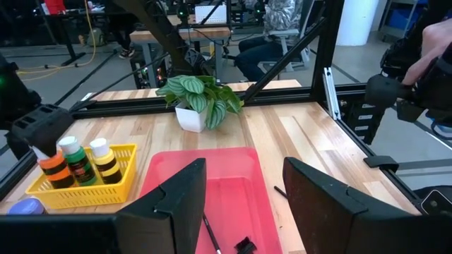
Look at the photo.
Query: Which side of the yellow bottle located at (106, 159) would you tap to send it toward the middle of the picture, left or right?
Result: Left
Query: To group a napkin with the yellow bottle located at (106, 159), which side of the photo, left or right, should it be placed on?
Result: Left
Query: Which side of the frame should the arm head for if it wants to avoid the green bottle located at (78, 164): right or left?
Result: Right
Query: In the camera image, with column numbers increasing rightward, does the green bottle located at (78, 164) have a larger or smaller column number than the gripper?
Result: Smaller
